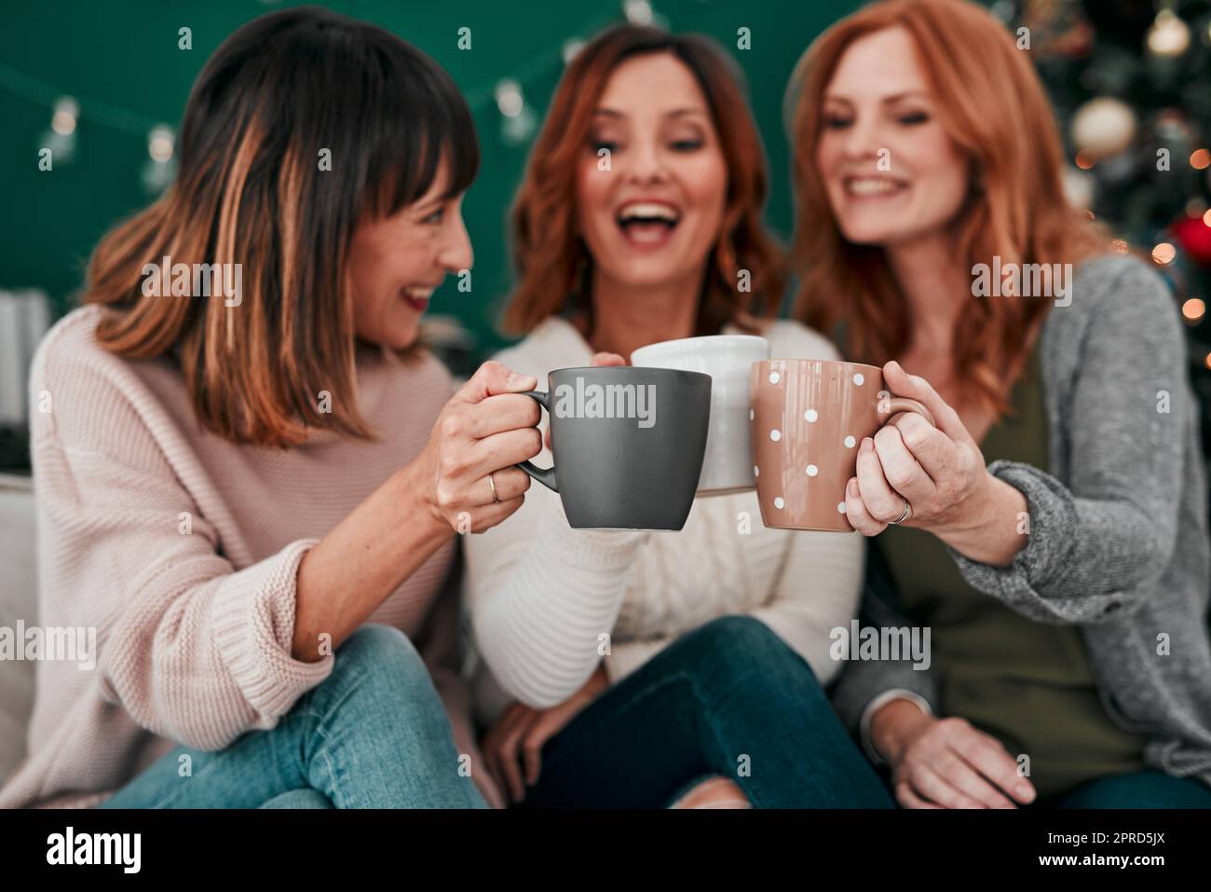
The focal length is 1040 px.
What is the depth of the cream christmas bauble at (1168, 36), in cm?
179.0
